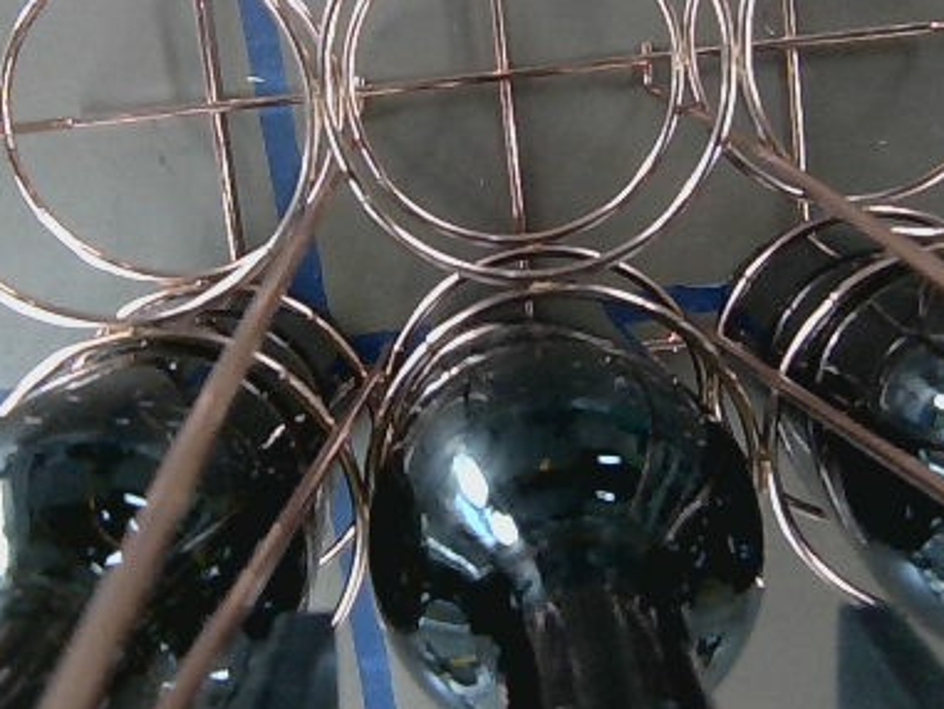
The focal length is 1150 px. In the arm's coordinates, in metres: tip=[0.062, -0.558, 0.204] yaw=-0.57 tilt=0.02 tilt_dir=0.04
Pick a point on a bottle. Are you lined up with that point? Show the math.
Bottle: at (568, 526)
Spot straight below the gripper: (529, 367)
Offset right in the image ≈ -0.001 m
Offset up in the image ≈ 0.012 m, ignoring height (the point only appears below the landing spot because of the viewpoint)
Image right, in the arm's axes = (cos(yaw), sin(yaw)) = (cos(-0.57), sin(-0.57)) = (0.842, -0.540)
Image up, in the arm's axes = (-sin(yaw), cos(yaw)) = (0.540, 0.842)
Move = offset right · image right + offset up · image up = -0.001 · (0.842, -0.540) + 0.012 · (0.540, 0.842) = (0.006, 0.011) m
Goal = tip + move = (0.062, -0.558) + (0.006, 0.011) = (0.068, -0.547) m
Length of the move = √(0.006² + 0.011²) = 0.013 m
Lined up (within 0.02 m)? 0.013 < 0.02, so yes
